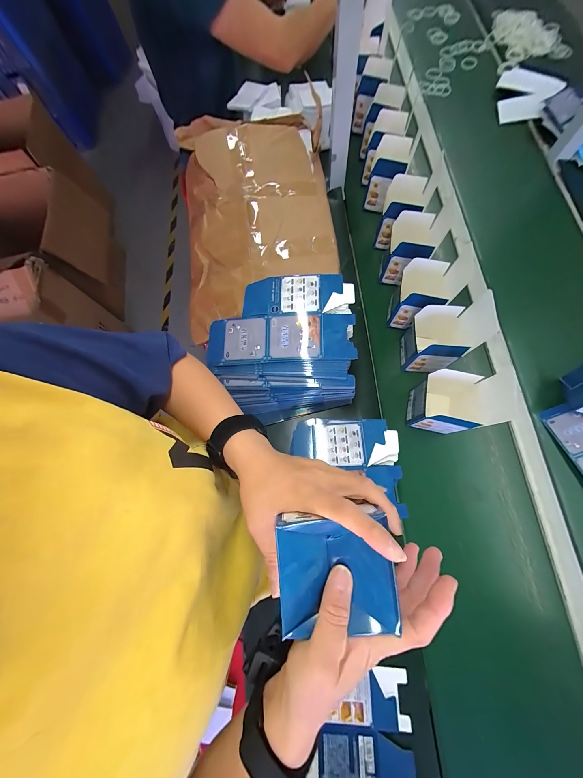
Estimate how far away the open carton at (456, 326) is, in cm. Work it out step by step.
Edges: (400, 346), (498, 321)
Real span ≈ 20.2 cm
Span in the image = √((498 - 400)² + (346 - 321)²) = 101 px
Focal length ≈ 260 px
Depth = focal length · real span / span in the image = 260 · 20.2 / 101 = 52.0 cm
